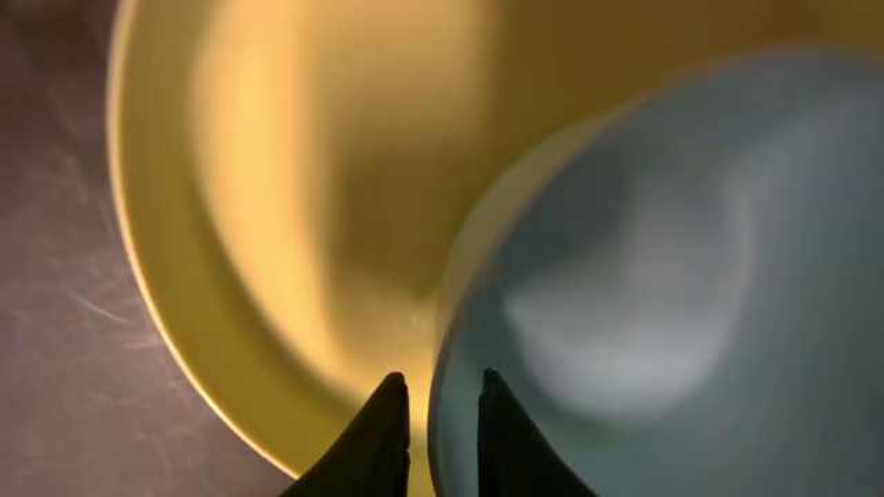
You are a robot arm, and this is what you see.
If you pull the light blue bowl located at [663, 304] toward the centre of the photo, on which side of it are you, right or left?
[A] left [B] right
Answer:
[A]
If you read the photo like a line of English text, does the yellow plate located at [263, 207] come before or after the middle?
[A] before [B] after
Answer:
[A]
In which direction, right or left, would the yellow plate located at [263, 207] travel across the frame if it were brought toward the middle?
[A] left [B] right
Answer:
[B]
